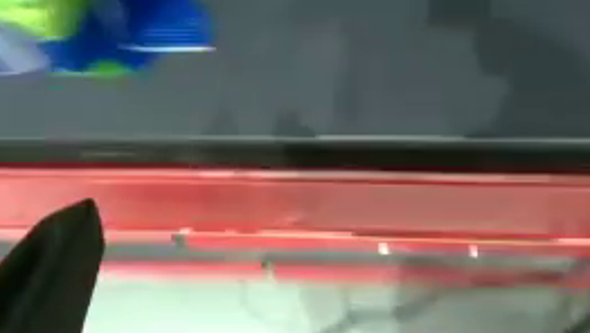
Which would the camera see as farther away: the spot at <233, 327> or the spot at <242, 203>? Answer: the spot at <233, 327>
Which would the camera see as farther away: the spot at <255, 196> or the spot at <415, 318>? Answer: the spot at <415, 318>
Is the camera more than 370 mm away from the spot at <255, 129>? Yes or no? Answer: no
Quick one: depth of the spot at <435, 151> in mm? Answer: approximately 233 mm
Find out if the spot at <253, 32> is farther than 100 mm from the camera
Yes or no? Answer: yes
